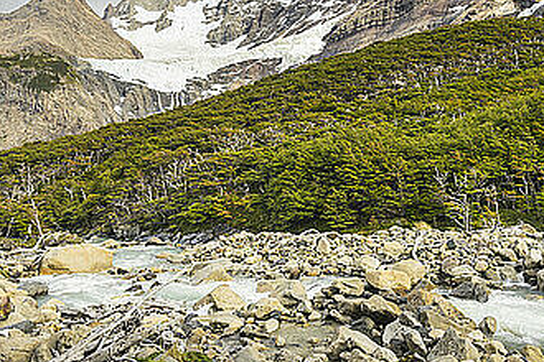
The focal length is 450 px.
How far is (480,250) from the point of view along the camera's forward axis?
13.2 meters

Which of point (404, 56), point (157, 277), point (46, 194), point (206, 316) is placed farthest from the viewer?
point (404, 56)

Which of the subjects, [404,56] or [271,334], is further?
[404,56]

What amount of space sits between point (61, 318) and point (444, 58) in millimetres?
58031

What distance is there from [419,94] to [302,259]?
35138 millimetres

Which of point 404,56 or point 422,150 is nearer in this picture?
point 422,150

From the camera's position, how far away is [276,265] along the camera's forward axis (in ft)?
48.0

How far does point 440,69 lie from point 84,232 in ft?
144

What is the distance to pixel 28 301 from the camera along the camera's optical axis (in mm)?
11115

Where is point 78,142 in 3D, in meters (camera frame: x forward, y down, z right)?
(68.51, -5.78, -28.89)

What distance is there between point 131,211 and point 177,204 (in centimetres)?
569

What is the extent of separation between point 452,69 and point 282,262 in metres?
46.5

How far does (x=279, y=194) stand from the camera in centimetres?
2451

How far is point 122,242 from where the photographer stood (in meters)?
29.3

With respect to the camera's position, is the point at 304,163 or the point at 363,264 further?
the point at 304,163

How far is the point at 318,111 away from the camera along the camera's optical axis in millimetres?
50668

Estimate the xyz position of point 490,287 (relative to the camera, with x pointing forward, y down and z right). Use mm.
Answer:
(10859, 2586, 5324)

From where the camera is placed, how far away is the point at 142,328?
6941 millimetres

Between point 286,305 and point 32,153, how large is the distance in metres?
64.5

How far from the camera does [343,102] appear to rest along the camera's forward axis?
5152cm

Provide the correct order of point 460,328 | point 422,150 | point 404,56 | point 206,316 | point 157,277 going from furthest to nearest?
point 404,56
point 422,150
point 157,277
point 206,316
point 460,328

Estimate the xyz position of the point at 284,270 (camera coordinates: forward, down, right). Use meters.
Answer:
(13.50, 2.69, 0.39)

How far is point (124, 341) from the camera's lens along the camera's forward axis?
5.96 meters
